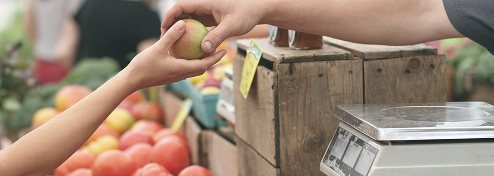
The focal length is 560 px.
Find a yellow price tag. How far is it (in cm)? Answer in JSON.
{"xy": [250, 67], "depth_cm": 117.2}
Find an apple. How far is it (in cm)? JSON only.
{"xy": [189, 41], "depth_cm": 104.4}
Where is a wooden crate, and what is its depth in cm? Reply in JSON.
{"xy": [399, 72], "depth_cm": 111.9}
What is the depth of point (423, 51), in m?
1.13
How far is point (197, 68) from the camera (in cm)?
104.5
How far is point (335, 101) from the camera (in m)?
1.10
